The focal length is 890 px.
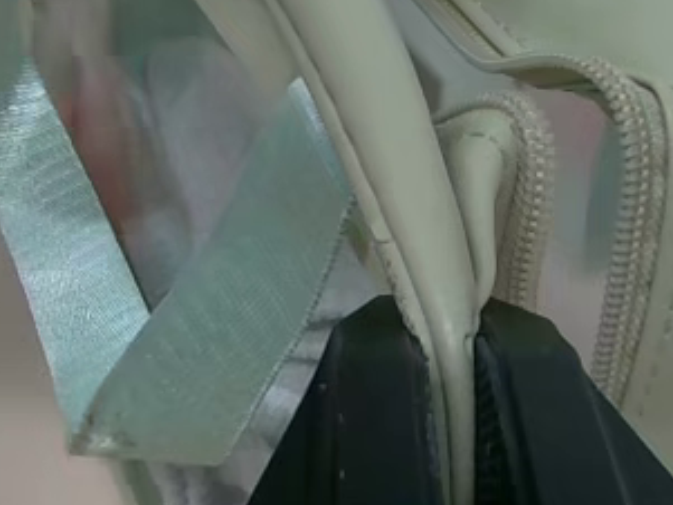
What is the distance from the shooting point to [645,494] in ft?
0.22

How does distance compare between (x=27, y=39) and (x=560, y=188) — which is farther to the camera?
(x=27, y=39)

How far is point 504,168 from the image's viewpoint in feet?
0.32

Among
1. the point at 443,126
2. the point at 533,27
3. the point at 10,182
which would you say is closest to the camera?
the point at 443,126

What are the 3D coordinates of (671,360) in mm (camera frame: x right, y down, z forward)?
(41, 13, 109)

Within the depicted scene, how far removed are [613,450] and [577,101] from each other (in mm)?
46

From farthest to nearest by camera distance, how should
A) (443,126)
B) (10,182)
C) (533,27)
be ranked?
(10,182) > (533,27) > (443,126)

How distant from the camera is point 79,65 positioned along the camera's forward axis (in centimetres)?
19.7

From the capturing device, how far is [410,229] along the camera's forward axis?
86mm

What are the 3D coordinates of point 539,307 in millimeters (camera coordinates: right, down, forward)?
(23, 6, 101)

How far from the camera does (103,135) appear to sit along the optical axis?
19.5cm

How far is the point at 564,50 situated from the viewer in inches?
4.81

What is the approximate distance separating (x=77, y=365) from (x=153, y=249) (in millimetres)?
28

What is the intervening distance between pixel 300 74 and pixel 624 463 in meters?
0.05

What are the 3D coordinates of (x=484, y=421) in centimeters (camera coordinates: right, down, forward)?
(1.3, 1.5, 7.7)

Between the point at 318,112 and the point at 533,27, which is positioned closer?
the point at 318,112

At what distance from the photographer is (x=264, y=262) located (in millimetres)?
105

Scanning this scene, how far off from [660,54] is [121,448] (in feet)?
0.30

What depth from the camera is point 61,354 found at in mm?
173

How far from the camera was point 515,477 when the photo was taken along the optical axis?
0.07 meters

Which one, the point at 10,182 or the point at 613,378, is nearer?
the point at 613,378

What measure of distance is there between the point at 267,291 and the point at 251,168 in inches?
0.58

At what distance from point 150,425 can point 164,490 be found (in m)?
0.10
